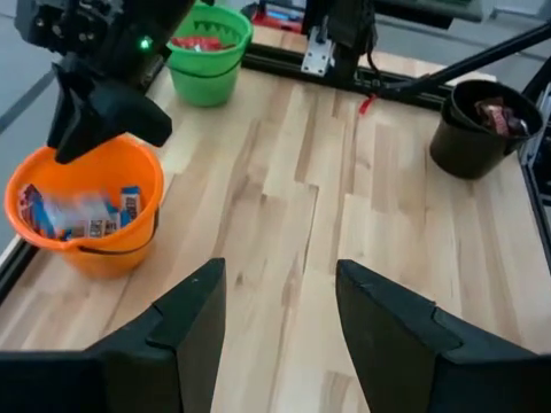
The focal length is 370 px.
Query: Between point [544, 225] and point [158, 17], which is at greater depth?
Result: Point [544, 225]
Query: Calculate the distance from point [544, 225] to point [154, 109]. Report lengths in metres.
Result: ~0.654 m
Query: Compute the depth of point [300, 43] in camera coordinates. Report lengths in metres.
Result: ~0.876 m
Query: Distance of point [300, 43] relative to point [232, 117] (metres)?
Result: ~0.307 m
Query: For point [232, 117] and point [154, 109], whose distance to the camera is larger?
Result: Point [232, 117]
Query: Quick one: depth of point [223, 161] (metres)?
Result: ~0.634 m
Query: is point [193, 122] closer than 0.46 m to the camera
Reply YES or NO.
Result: NO
